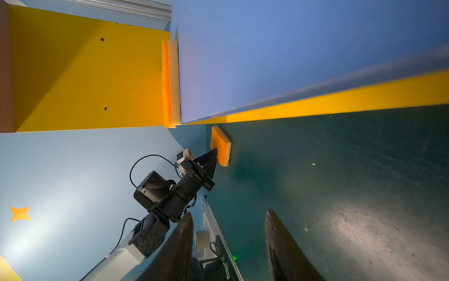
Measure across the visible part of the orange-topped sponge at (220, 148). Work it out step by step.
Real size ≈ 8.7 cm
Edge pixels: (219, 162), (222, 131)
Size in pixels = √((222 - 219)² + (162 - 131)²) = 31 px
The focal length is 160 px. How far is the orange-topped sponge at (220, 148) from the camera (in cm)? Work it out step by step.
Depth = focal length × real size / size in pixels = 160 × 8.7 / 31 = 44.9 cm
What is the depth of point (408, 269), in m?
0.124
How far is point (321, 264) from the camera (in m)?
0.193
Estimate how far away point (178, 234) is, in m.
0.074
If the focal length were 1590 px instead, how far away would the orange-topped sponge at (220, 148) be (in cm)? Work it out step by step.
Depth = focal length × real size / size in pixels = 1590 × 8.7 / 31 = 446.2 cm
